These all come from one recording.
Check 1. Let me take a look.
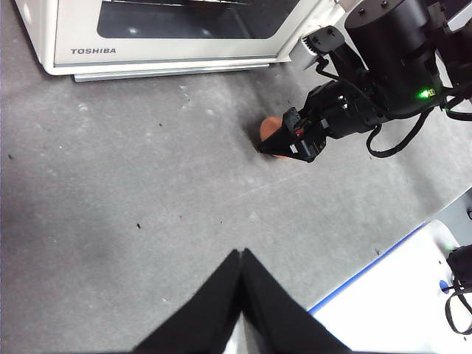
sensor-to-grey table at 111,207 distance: 12.4 in.
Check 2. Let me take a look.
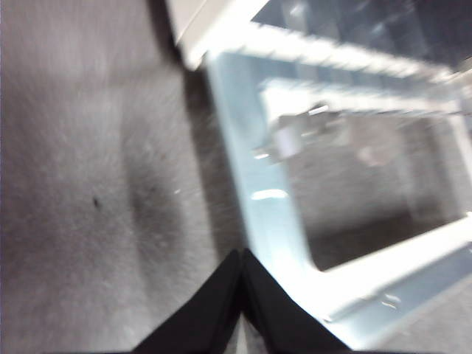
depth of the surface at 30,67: 6.4 in.
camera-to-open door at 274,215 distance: 6.5 in.
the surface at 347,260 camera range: 9.6 in.
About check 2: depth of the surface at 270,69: 7.8 in.
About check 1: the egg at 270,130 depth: 16.9 in.
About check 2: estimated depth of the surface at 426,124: 14.3 in.
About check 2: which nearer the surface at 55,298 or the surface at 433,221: The surface at 55,298.
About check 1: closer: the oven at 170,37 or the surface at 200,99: The oven at 170,37.
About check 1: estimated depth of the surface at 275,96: 19.7 in.
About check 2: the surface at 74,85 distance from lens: 6.7 in.
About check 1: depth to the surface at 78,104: 13.5 in.
